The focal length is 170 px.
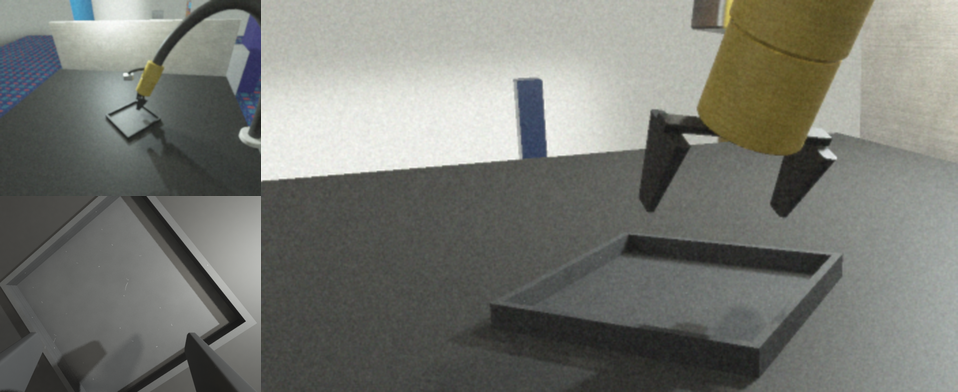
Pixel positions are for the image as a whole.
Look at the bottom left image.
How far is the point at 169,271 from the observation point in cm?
16.9

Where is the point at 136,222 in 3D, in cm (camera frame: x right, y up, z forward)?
(0.6, 7.4, 17.4)

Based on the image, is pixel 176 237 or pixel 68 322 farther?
pixel 68 322

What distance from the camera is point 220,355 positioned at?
0.164 meters

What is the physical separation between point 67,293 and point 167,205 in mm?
140

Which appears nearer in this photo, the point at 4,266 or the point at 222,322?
the point at 222,322

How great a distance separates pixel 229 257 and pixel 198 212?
0.053m

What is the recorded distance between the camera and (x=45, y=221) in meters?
0.194

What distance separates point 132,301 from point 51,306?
3.66 inches

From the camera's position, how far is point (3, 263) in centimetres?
20.4

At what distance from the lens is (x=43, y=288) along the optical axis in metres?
0.192

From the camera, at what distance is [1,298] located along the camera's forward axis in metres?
0.205

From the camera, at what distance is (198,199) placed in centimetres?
16.7

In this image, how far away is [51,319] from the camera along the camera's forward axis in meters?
0.190

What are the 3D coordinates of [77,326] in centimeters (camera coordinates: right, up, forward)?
(-5.8, -3.6, 18.5)

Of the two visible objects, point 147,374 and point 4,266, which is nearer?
point 147,374

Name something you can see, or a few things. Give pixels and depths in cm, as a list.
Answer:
- tray (122, 297): 17.7 cm

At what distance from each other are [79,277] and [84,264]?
1.5 cm
